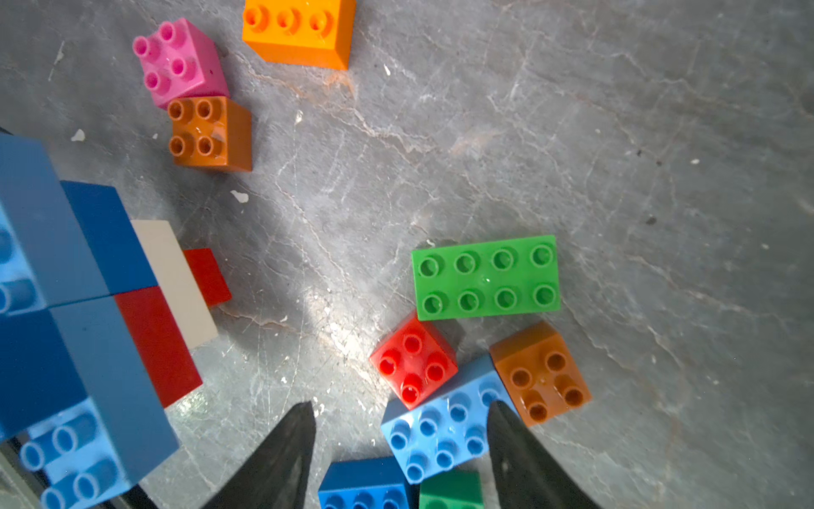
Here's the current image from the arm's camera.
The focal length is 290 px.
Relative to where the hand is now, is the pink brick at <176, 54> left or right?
Left, no doubt.
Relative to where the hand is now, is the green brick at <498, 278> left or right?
Right, no doubt.
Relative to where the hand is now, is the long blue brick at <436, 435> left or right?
Right, no doubt.
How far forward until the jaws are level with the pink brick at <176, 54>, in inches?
Around 4.2 in forward.
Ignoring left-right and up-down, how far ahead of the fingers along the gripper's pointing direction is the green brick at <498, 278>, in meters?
0.048 m from the fingertips.
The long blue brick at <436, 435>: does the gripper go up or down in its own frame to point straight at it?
Go down.
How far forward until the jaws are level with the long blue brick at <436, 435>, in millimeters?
Looks like 24 mm.
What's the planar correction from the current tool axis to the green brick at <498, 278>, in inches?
Go 1.7 in right and 0.8 in up.
